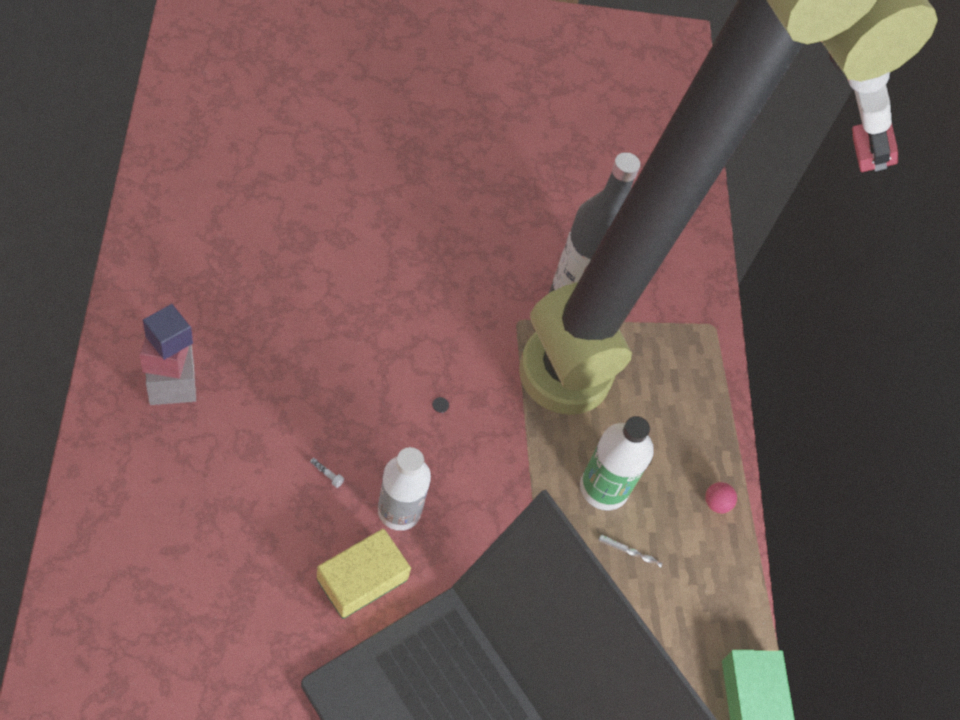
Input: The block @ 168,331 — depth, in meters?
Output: 1.41
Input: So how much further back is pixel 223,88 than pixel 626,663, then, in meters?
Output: 0.51
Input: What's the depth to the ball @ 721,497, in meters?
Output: 1.52
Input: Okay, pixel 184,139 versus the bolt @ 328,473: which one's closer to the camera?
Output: bolt @ 328,473
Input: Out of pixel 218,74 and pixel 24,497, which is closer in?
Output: pixel 218,74
